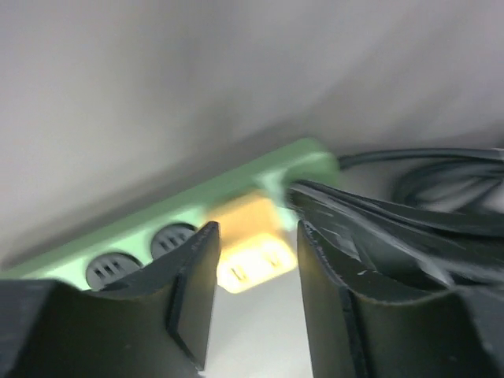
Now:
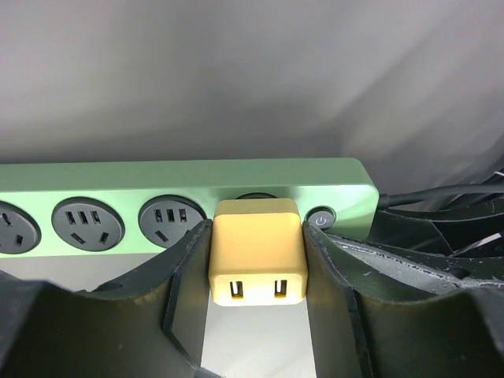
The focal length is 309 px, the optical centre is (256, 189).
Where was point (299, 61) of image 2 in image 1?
[273, 97]
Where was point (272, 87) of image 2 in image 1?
[250, 123]
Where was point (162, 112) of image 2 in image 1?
[151, 155]
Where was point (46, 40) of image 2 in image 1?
[43, 105]
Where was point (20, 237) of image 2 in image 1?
hidden
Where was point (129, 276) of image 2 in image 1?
on the gripper
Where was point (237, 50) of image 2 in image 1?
[213, 94]
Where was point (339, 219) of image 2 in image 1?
hidden
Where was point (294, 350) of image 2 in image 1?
[303, 363]
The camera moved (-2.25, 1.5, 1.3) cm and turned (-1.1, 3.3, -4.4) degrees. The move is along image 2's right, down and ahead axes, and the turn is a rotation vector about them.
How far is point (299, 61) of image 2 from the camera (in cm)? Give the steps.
In image 1: (273, 97)
Lens distortion: small
Corrected for the turn = (273, 97) rotated by (1.1, -3.3, 4.4) degrees = (263, 92)
Shift in x = 263 - 299 = -36 px
Pixels from centre = 263 - 256 = 7 px
Depth = (focal length · move right - pixels from centre · move ahead) / shift = (309 · (-2.25) - 7 · 1.3) / (-36) = (-695.25 - 9.1) / (-36) = -704.35 / (-36) = 19.6 cm
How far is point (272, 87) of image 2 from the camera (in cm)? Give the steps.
In image 1: (250, 123)
Lens distortion: small
Corrected for the turn = (250, 123) rotated by (1.1, -3.3, 4.4) degrees = (237, 116)
Shift in x = 237 - 272 = -35 px
Pixels from centre = 237 - 256 = -19 px
Depth = (focal length · move right - pixels from centre · move ahead) / shift = (309 · (-2.25) - (-19) · 1.3) / (-35) = (-695.25 - (-24.7)) / (-35) = -670.55 / (-35) = 19.2 cm
